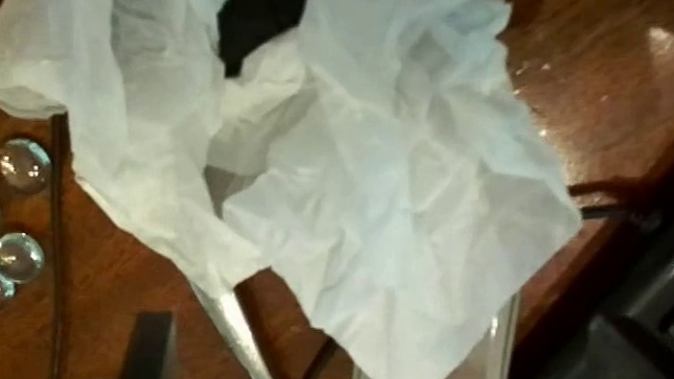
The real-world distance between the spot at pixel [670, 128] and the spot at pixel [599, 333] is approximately 9.9 centimeters.
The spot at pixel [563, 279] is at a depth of 25.7 centimeters.
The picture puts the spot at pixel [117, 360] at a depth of 27.0 centimeters.
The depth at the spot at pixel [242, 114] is 21.1 centimeters.
